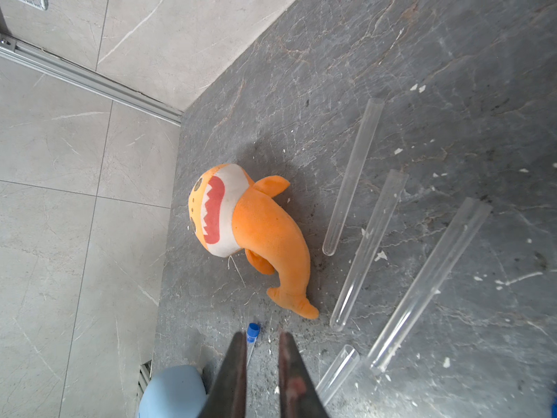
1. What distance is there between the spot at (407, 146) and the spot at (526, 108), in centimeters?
7.0 centimeters or so.
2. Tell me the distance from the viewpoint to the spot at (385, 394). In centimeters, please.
Maybe 19.7 centimeters.
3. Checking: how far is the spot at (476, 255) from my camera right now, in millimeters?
Close to 168 millimeters.
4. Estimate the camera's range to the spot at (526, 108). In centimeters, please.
Close to 16.0 centimeters.
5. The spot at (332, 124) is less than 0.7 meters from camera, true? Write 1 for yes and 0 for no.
1
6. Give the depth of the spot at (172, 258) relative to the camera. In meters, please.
I'd say 0.599 meters.
